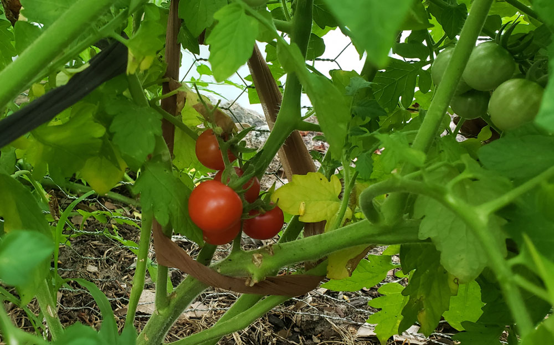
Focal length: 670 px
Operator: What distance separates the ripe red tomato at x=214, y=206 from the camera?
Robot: 35.7 cm
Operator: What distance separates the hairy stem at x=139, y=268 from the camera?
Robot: 41.8 cm
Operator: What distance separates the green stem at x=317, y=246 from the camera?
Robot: 37.4 cm
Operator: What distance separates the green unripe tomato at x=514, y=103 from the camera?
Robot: 33.3 cm
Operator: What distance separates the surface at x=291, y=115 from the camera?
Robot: 39.7 cm
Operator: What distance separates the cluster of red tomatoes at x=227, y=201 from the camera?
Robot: 36.4 cm
